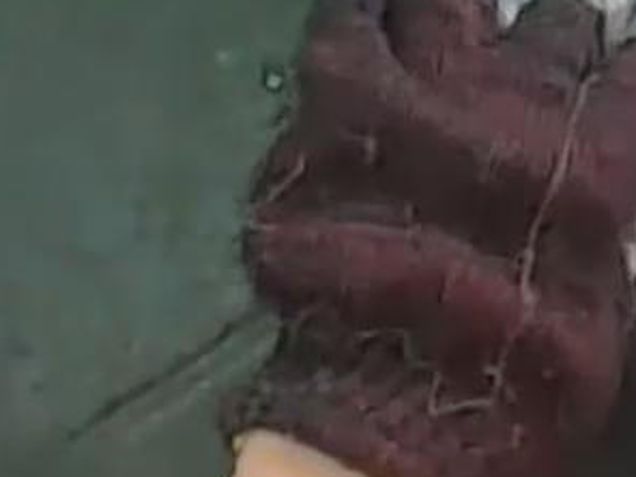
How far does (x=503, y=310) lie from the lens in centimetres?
32.3

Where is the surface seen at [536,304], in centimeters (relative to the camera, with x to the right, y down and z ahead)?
(4.8, 1.5, 32.6)

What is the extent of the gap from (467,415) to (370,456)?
2.5 centimetres

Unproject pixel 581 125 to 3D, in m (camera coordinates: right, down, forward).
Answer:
(0.060, -0.026, 0.333)

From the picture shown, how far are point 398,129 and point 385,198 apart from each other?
0.016 metres

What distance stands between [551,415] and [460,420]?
22 millimetres

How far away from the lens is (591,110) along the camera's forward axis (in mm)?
335

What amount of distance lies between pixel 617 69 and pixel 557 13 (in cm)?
2.0

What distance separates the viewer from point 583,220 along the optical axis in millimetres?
329

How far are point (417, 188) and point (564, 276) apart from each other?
0.038 meters

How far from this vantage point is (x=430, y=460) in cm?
32.0

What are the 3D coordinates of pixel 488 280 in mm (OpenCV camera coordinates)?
(37, 9, 324)

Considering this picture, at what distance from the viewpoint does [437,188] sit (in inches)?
13.00

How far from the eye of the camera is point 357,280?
1.081 ft

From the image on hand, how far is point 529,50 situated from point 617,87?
23mm

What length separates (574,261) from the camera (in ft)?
1.085

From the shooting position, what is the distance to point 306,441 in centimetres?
32.6

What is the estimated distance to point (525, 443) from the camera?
0.331m
